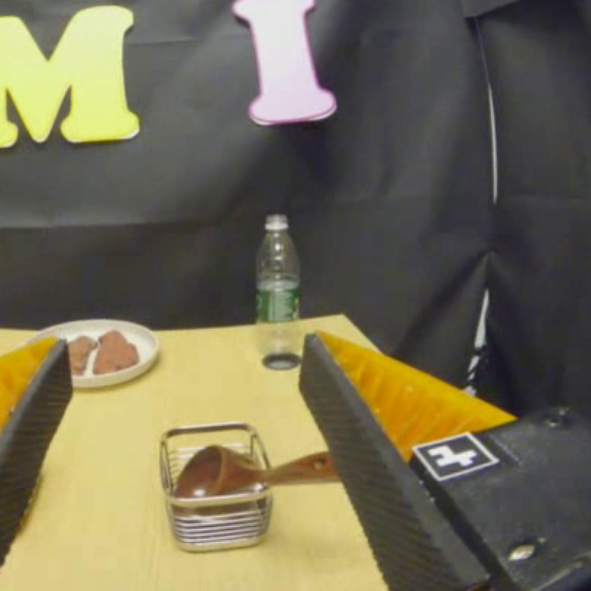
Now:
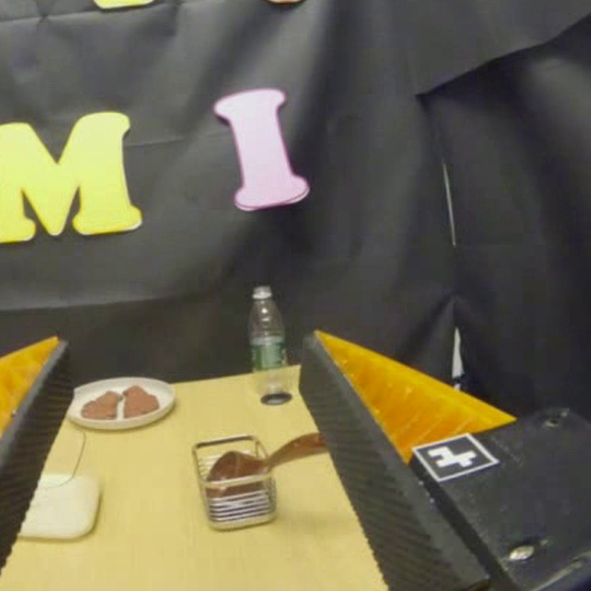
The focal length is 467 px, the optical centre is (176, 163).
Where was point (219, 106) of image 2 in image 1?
[238, 6]
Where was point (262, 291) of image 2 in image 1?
[277, 222]
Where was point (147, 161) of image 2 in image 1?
[150, 61]
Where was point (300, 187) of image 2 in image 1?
[326, 103]
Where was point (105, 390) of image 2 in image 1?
[77, 334]
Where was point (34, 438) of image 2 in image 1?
on the gripper
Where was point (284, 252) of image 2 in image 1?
[303, 180]
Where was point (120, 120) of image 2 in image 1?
[123, 16]
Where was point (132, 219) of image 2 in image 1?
[128, 126]
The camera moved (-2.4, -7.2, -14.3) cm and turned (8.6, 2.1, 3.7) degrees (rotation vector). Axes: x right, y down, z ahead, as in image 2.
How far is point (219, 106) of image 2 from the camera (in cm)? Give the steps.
In image 1: (238, 6)
Lens distortion: too large to triangulate
Depth ≈ 103.5 cm
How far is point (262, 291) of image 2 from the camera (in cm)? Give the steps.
In image 1: (277, 222)
Lens distortion: too large to triangulate
Depth ≈ 75.1 cm
